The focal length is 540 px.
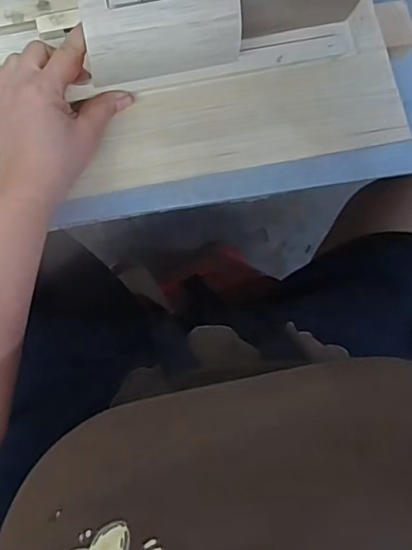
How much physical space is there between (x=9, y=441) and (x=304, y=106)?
0.346m

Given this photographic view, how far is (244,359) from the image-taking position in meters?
0.408

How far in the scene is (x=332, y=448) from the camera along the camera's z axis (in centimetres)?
23.6

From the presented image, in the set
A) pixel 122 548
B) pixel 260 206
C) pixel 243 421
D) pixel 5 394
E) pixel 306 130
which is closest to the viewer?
pixel 122 548

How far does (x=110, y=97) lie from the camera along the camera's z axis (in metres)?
0.363

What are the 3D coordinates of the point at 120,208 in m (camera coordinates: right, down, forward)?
(-0.066, -0.052, 0.403)

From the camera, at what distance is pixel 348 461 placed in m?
0.229

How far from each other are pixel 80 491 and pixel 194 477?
47mm

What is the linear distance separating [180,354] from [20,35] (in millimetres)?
269

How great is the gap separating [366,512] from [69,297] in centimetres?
35.0

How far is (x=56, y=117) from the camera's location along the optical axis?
1.062ft

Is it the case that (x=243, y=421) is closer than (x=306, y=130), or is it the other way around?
(x=243, y=421)

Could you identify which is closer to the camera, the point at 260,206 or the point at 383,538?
the point at 383,538

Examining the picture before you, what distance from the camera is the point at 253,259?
1.142 m

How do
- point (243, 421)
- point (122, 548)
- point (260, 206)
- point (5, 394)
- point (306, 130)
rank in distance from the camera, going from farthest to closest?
point (260, 206), point (306, 130), point (5, 394), point (243, 421), point (122, 548)

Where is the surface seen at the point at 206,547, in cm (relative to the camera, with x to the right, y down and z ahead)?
(-0.2, 8.7, 19.8)

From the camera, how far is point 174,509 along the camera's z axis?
21.3cm

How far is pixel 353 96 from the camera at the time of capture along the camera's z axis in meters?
0.406

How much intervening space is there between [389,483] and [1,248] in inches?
8.75

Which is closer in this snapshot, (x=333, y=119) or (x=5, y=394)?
(x=5, y=394)

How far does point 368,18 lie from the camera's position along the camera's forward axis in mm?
408

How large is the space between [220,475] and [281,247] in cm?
93.8

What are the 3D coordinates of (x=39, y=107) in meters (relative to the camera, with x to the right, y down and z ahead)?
(-0.105, -0.106, 0.318)
